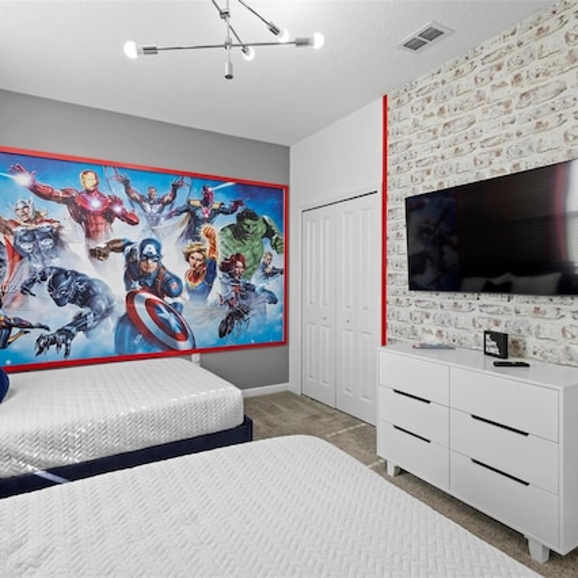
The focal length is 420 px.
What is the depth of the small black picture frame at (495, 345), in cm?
247.1
